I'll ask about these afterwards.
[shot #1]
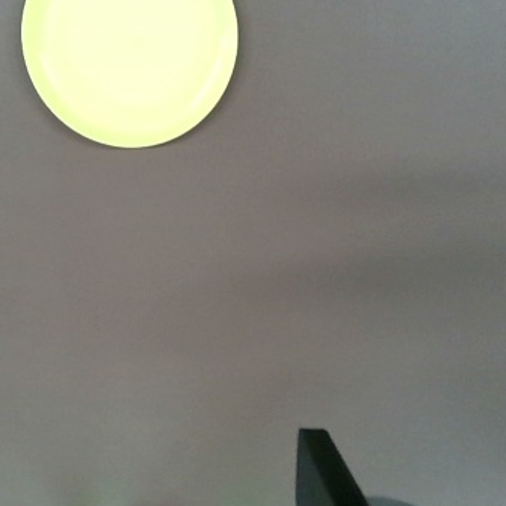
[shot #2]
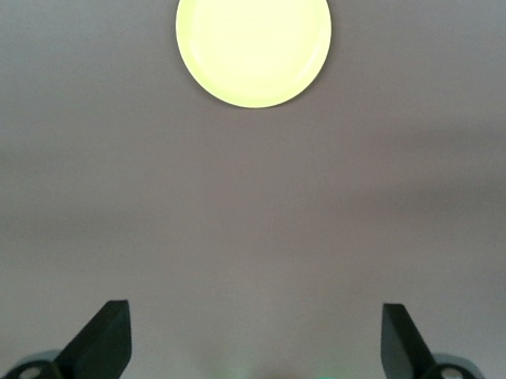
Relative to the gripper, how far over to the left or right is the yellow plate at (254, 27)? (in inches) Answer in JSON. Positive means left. {"left_in": 1.1}
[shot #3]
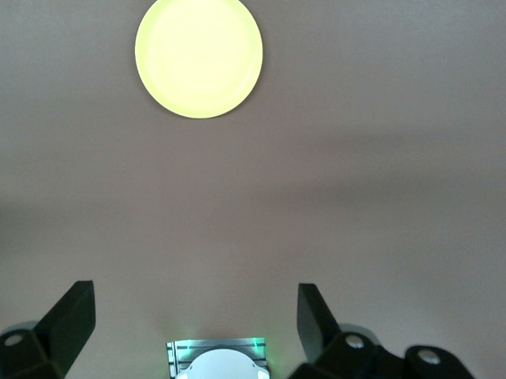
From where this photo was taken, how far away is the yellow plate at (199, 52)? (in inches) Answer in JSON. {"estimate_in": 20.1}
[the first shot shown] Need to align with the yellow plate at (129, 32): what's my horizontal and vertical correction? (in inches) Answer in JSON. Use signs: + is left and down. {"left_in": 0.8, "down_in": -7.5}
